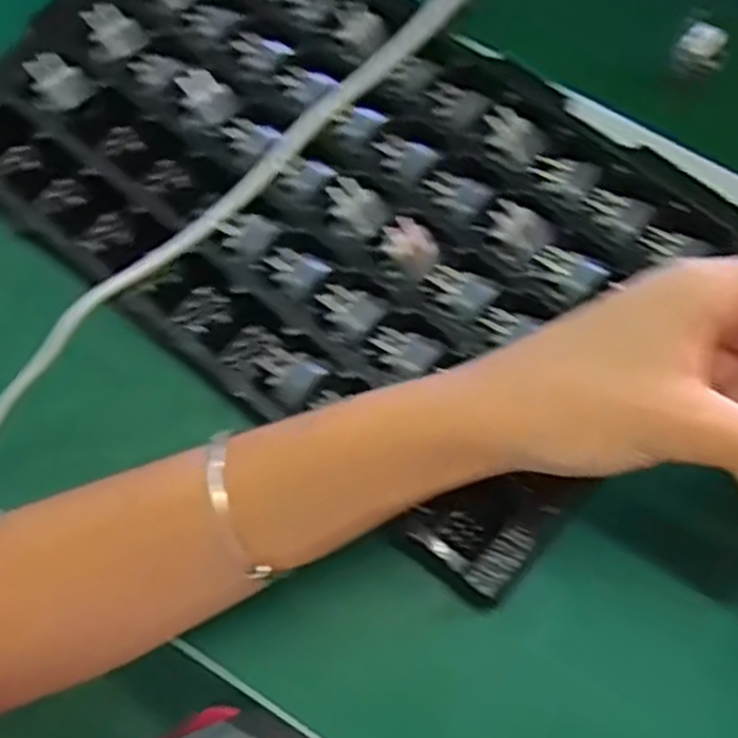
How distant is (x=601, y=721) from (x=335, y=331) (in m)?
0.210

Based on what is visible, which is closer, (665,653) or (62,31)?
(665,653)

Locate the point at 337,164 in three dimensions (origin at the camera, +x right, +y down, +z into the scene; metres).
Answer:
(-0.015, -0.095, 0.403)

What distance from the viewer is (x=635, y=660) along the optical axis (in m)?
0.350

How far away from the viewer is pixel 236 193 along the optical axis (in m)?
0.296

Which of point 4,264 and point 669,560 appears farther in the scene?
point 4,264

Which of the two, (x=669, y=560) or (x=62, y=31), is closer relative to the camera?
(x=669, y=560)

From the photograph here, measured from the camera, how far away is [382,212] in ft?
1.293

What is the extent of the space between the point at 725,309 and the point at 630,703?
182 mm

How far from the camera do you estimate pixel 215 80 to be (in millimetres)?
422

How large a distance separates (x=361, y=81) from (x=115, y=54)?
0.214 meters

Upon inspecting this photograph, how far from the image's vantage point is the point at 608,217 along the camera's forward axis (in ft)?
1.293

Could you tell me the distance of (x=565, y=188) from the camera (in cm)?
40.0

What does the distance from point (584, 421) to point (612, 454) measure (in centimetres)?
1.5

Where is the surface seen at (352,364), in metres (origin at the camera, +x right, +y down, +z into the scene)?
(-0.007, -0.001, 0.363)

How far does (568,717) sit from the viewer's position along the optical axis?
35.4 centimetres

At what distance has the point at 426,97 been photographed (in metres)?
0.422

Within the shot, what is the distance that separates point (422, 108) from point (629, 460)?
0.226 meters

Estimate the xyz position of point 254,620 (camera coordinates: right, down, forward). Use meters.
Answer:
(-0.048, 0.106, 0.338)

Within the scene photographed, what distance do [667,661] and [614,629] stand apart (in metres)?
0.026

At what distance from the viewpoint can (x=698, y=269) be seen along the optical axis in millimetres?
274
